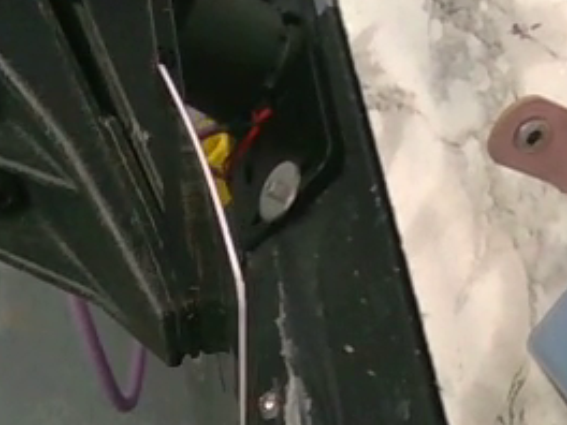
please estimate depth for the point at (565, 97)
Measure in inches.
Around 11.9 in.
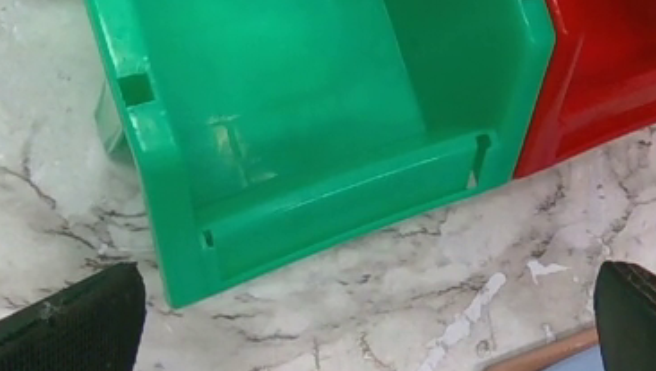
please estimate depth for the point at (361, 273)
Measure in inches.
Around 11.0 in.
